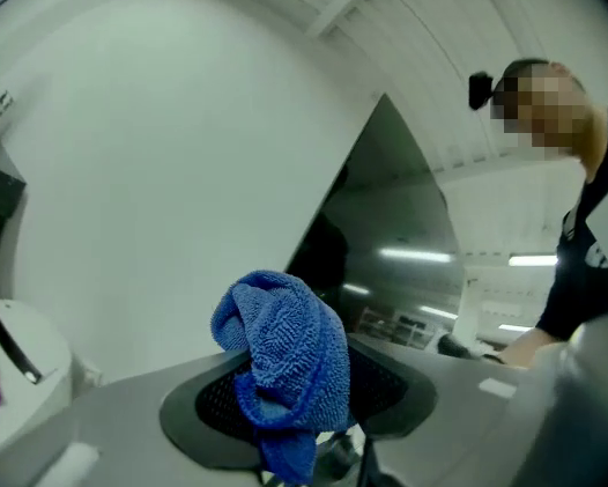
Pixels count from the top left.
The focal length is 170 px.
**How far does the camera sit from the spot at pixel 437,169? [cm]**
Around 160.3 centimetres

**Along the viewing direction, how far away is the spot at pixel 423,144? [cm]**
Around 146.9 centimetres

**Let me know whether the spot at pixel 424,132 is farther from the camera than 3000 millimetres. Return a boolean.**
False

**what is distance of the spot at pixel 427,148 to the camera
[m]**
Around 1.486 metres

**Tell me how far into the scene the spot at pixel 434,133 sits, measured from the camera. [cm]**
Around 131.6 centimetres

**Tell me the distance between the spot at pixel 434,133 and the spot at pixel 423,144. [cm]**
Around 16.1 centimetres

